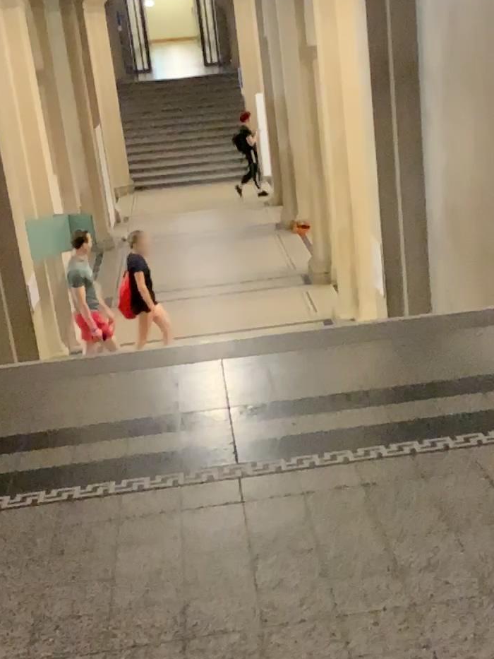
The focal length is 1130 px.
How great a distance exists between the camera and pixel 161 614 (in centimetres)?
300

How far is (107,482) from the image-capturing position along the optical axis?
394cm

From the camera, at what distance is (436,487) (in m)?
3.58

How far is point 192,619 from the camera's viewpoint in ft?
9.70

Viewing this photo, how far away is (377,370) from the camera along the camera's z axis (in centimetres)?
458

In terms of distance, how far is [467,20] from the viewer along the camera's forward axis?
5034mm

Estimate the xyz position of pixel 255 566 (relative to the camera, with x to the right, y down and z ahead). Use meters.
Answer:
(0.03, 0.68, 3.20)

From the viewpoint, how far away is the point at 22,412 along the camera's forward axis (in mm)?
4732

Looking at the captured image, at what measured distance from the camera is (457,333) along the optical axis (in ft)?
15.5

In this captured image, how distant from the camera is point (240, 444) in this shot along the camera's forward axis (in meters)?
4.13
